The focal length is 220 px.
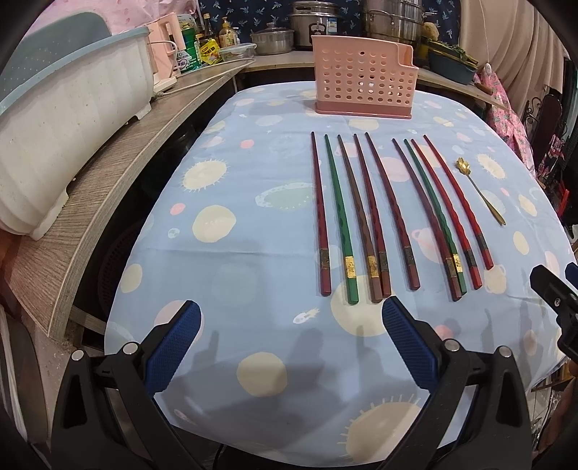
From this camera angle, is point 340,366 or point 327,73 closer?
point 340,366

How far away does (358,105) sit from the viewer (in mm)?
326

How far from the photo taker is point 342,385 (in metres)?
0.121

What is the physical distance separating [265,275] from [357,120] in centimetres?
29.2

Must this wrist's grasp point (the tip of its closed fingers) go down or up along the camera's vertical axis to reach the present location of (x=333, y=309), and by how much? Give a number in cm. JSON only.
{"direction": "down", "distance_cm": 2.1}

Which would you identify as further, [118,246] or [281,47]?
[281,47]

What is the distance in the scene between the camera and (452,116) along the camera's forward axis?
353 millimetres

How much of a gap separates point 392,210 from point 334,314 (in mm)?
120

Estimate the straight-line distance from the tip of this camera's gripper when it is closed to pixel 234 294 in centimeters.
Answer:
6.1

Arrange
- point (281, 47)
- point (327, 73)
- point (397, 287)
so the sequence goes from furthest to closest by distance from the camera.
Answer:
point (281, 47), point (327, 73), point (397, 287)

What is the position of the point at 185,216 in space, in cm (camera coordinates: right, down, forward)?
(-11.5, -1.9, 22.6)

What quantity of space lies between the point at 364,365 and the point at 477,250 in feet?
0.536

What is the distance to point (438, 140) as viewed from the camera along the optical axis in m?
0.283

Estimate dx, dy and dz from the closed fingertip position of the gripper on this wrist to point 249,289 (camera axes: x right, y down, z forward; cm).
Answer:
(-3.2, 0.9, 4.2)

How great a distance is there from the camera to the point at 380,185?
0.747ft

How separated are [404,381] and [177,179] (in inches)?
13.10

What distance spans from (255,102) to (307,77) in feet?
1.080

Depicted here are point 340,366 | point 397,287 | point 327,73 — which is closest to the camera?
point 340,366

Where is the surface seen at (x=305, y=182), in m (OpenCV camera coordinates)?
(0.018, -0.056, 0.239)

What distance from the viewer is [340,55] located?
0.843 feet

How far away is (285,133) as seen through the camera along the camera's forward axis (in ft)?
1.012

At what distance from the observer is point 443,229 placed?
0.603 ft

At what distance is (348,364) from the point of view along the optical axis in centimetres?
13.0

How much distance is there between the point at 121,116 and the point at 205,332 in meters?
0.349

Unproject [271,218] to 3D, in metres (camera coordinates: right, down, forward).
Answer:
(-0.018, -0.015, 0.213)

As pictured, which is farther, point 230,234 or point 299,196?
point 299,196

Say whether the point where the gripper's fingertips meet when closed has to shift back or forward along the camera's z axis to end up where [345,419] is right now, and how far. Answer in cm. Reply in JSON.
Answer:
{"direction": "back", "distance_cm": 2.5}
